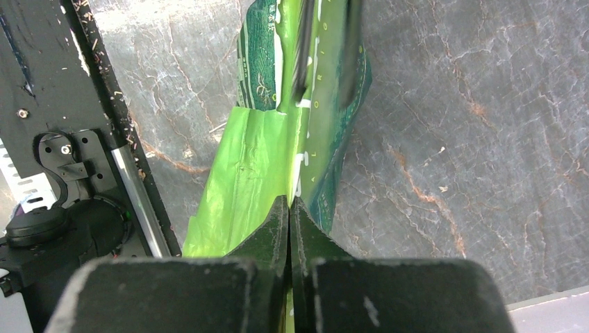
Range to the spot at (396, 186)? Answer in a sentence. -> I'd estimate 0.348 m.
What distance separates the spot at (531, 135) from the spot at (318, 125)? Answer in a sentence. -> It's about 0.315 m.
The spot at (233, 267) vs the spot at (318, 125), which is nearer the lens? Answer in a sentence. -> The spot at (233, 267) is closer to the camera.
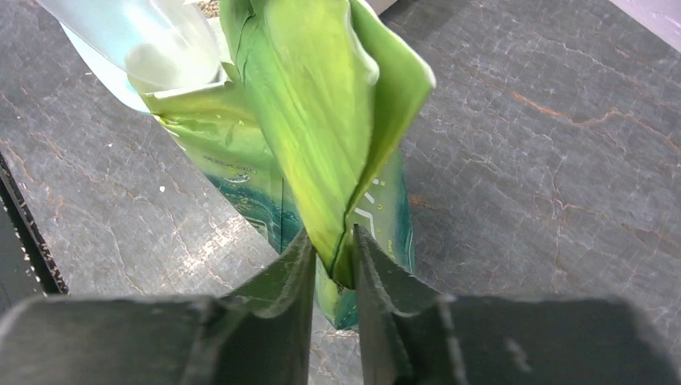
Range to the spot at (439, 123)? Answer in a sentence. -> I'd estimate 0.390 m.
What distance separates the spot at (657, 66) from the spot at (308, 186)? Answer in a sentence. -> It's about 0.462 m.
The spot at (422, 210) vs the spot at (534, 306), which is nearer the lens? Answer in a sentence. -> The spot at (534, 306) is closer to the camera.
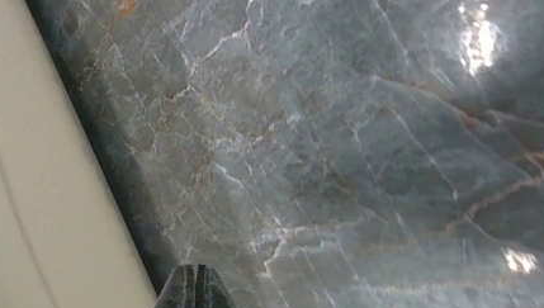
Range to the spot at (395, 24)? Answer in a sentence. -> I'd estimate 0.115 m.
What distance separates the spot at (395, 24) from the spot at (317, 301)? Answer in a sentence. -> It's about 0.090 m.
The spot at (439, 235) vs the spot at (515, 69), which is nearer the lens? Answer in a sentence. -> The spot at (515, 69) is closer to the camera.
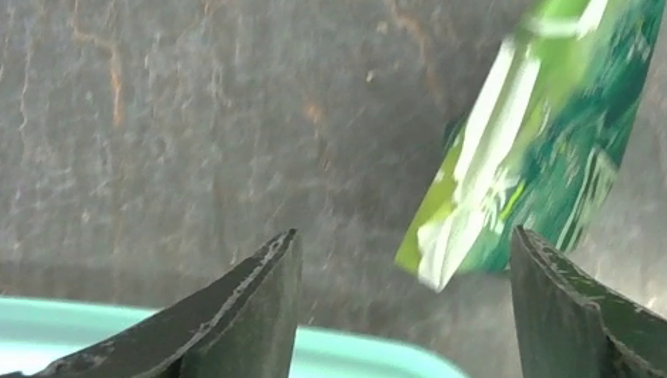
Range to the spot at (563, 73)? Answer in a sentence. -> I'd estimate 0.300 m.
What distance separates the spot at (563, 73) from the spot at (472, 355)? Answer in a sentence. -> It's about 0.223 m.
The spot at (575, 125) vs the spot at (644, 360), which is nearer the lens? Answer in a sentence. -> The spot at (644, 360) is closer to the camera.
